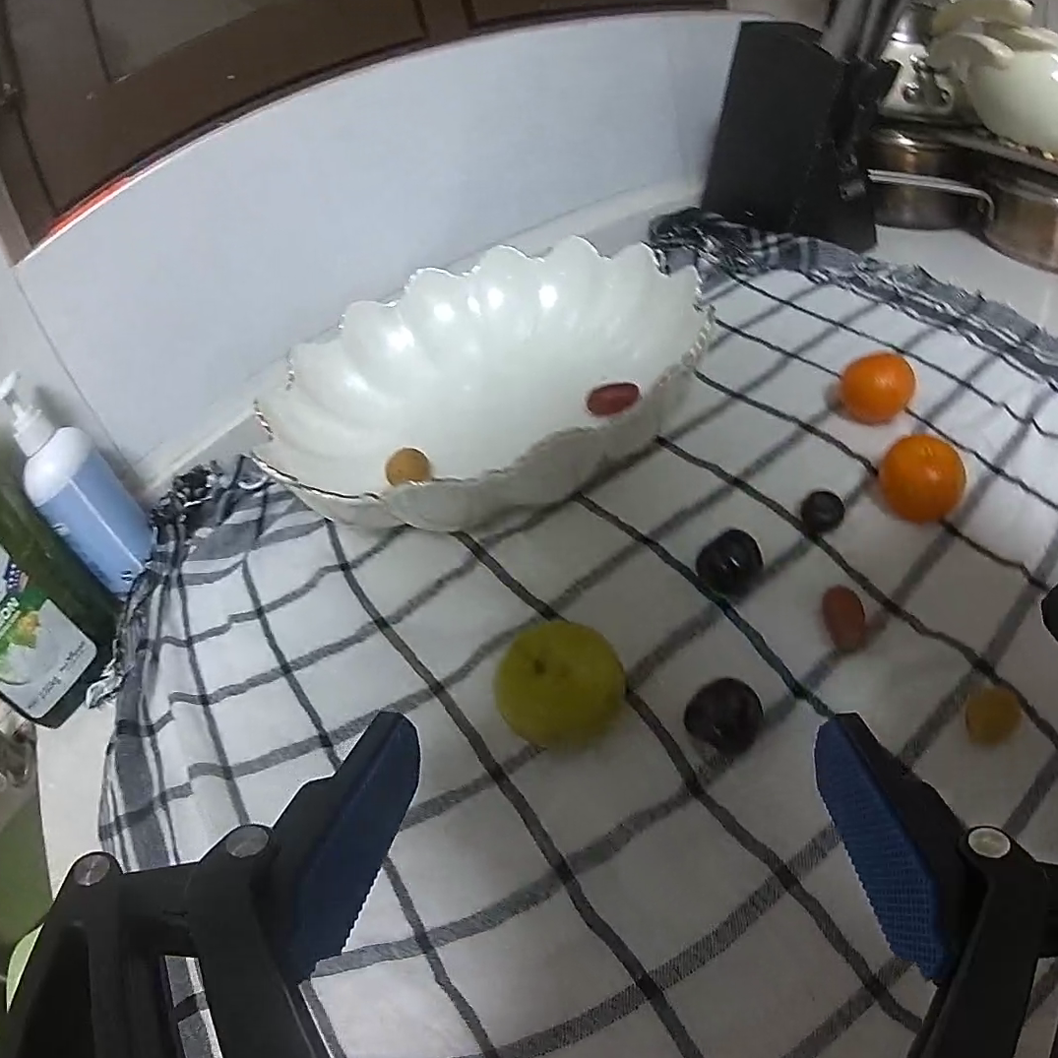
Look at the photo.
> If this photo were flipped left to right, would the green fruit seen at [560, 684] appear to the right or left of the dark plum seen at [724, 714]?
Right
> In a top-bottom mirrored copy of this photo, which side shows the dark plum seen at [724, 714], right or left?
Right
> Which vertical edge of the frame is not the closest one to the checked cloth seen at [722, 925], left or right?
Left
> Would the centre of the photo get closer to the checked cloth seen at [722, 925] if the checked cloth seen at [722, 925] were nudged slightly rightward?
No
